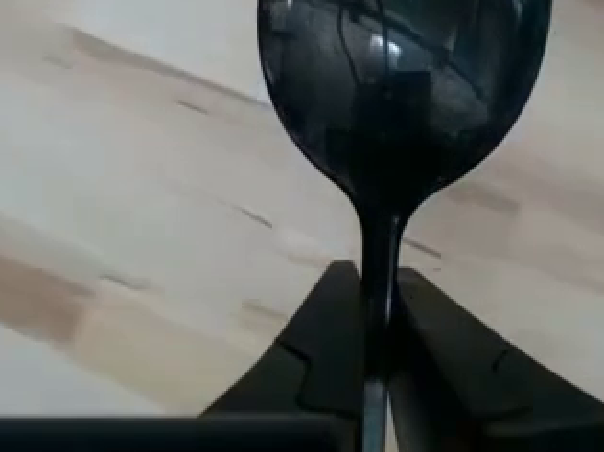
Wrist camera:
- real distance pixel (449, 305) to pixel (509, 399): 0.026 metres
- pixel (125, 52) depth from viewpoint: 0.267 metres
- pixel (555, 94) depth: 0.231 metres
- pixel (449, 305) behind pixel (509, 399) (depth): 0.025 metres
